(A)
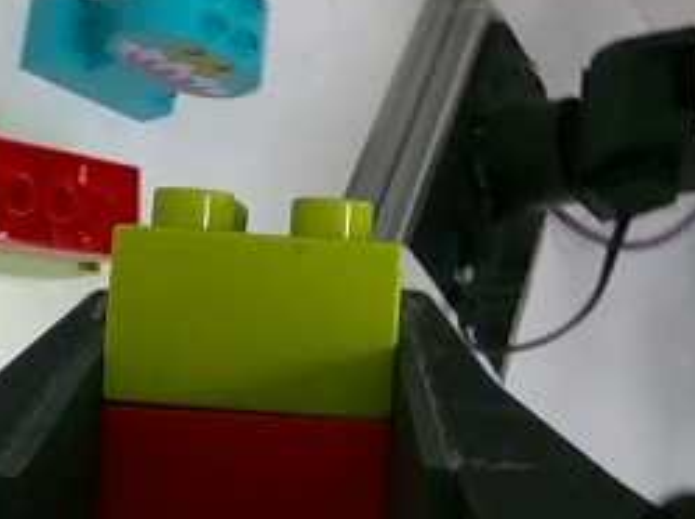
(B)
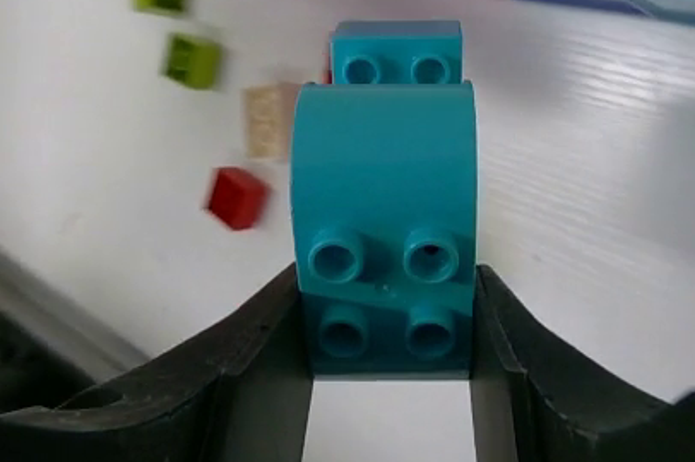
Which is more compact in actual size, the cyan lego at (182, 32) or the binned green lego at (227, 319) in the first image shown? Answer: the binned green lego
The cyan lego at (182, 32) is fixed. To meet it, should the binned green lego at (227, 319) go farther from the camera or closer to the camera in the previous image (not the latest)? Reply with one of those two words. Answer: farther
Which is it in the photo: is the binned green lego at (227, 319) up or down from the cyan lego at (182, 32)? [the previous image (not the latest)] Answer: down
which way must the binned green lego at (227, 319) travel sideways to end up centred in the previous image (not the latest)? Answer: right
